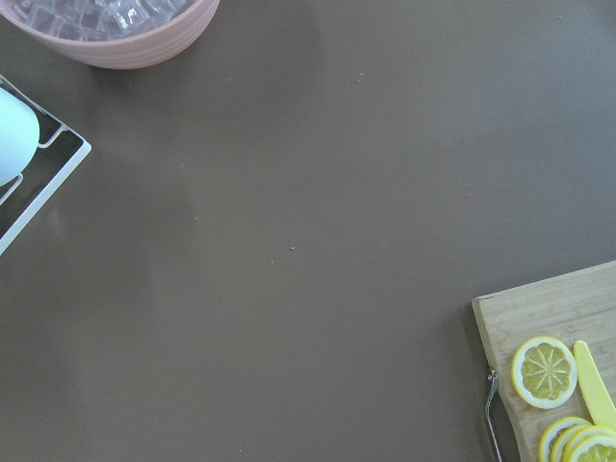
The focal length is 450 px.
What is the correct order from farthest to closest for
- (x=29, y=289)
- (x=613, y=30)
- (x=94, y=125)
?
(x=613, y=30) > (x=94, y=125) > (x=29, y=289)

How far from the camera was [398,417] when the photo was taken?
0.383 meters

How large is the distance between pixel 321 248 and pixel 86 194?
8.49 inches

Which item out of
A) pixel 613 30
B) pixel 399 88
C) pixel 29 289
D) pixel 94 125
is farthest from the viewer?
pixel 613 30

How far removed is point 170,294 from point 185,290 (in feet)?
0.041

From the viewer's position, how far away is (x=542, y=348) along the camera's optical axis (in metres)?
0.380

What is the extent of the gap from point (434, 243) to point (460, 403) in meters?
0.142

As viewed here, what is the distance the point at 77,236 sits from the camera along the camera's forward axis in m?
0.392

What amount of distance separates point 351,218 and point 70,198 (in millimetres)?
252

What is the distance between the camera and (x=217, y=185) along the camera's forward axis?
408mm

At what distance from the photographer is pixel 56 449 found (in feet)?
1.183

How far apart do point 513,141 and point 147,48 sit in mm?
341

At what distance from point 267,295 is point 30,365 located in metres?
0.204

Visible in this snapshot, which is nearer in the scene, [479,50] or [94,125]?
[94,125]

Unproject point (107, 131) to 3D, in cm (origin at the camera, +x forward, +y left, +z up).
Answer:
(41.0, 18.4, 9.4)

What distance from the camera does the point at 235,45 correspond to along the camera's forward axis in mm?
434

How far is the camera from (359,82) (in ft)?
1.432

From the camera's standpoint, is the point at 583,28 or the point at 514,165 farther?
the point at 583,28

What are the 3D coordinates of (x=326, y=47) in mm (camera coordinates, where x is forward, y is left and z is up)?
(440, -18, 183)

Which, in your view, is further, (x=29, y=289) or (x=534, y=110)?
(x=534, y=110)

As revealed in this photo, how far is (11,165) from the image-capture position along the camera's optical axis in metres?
0.312

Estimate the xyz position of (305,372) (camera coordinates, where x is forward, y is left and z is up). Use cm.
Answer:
(38.5, 0.2, -11.9)

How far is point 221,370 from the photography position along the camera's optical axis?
380 mm
